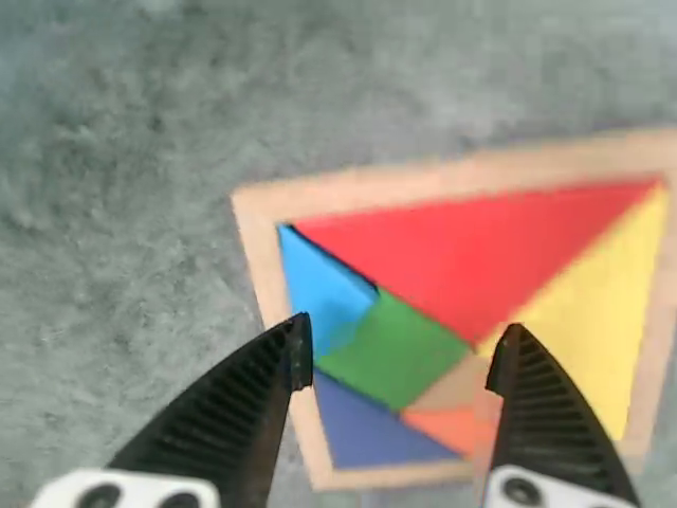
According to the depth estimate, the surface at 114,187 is 0.134 meters from the camera.
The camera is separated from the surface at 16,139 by 0.128 meters.
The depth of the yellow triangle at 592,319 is 0.143 meters.
